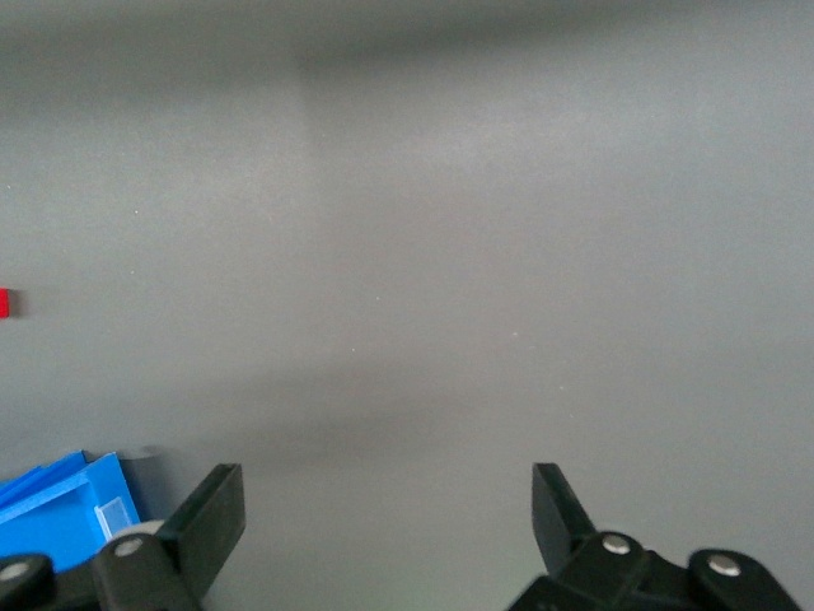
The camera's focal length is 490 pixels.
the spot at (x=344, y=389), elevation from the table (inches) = 0.0
